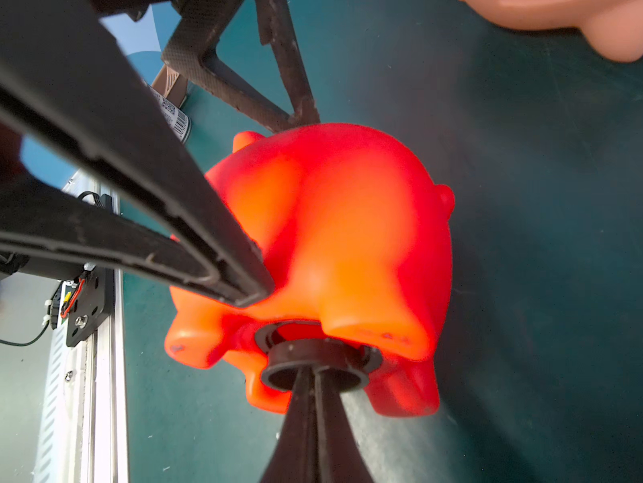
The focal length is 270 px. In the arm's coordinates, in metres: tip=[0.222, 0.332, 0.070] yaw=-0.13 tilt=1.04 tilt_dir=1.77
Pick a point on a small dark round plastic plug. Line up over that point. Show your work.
Small dark round plastic plug: at (344, 376)
Spot straight below the gripper: (364, 386)
Error right in the image ~ 0.013 m, after correcting for the viewing angle (in raw pixels, the point is left of the landing spot)
Error up in the image ~ 0.003 m
Image right, in the arm's axes = (cos(yaw), sin(yaw)) = (cos(-0.13), sin(-0.13)) = (0.992, -0.130)
Image up, in the arm's axes = (-sin(yaw), cos(yaw)) = (0.130, 0.992)
Move = error right * image right + error up * image up = 0.013 * (0.992, -0.130) + 0.003 * (0.130, 0.992) = (0.013, 0.001) m
New position = tip + move = (0.222, 0.332) + (0.013, 0.001) = (0.235, 0.333) m
Length of the move = sqrt(0.013**2 + 0.001**2) = 0.013 m
Lined up to begin with (within 0.02 m)? 0.013 < 0.02, so yes
